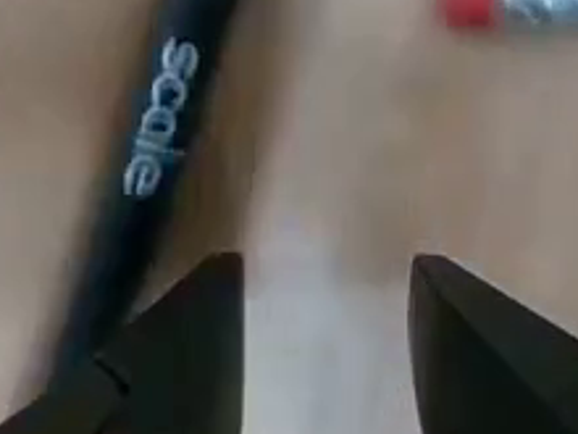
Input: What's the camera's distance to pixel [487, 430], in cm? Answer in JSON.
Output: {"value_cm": 8.2}
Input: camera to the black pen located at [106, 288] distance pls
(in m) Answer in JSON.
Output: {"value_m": 0.114}
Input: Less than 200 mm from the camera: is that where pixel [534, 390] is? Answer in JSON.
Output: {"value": true}
